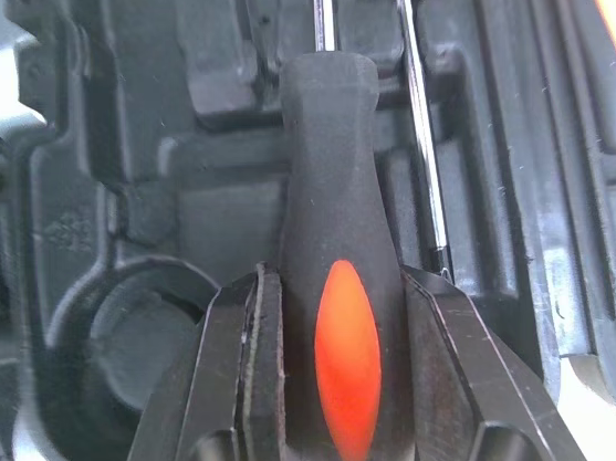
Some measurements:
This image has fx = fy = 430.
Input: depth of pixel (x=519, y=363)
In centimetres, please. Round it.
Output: Its depth is about 6cm.
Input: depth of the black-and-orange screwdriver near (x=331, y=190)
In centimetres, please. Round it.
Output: Its depth is about 8cm.
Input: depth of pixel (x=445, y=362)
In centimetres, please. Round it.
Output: Its depth is about 7cm.
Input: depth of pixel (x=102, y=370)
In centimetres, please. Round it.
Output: Its depth is about 13cm.
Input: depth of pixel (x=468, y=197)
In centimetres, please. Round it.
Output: Its depth is about 11cm.
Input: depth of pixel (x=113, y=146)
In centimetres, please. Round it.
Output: Its depth is about 14cm.
